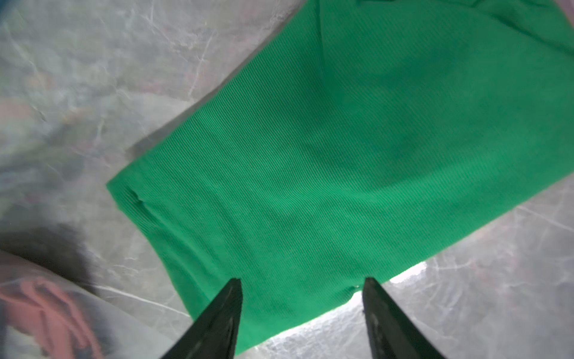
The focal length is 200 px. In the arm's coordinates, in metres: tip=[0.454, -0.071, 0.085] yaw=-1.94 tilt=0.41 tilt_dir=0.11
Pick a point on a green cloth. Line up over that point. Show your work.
Green cloth: pixel (393, 124)
Where the gripper would land: (310, 237)
Offset right in the picture ≈ 0.055 m
Offset up in the picture ≈ 0.078 m
Picture right, in the arm's axes = (cos(yaw), sin(yaw)) = (cos(-1.94), sin(-1.94)) = (-0.361, -0.933)
Picture up, in the arm's axes = (-sin(yaw), cos(yaw)) = (0.933, -0.361)
Move = offset right · picture right + offset up · picture up = 0.055 · (-0.361, -0.933) + 0.078 · (0.933, -0.361) = (0.053, -0.079) m
New position = tip + move = (0.454, -0.071) + (0.053, -0.079) = (0.507, -0.150) m
Distance to move = √(0.053² + (-0.079)²) = 0.095 m
Already lined up (within 0.02 m)? 0.095 ≥ 0.02, so no
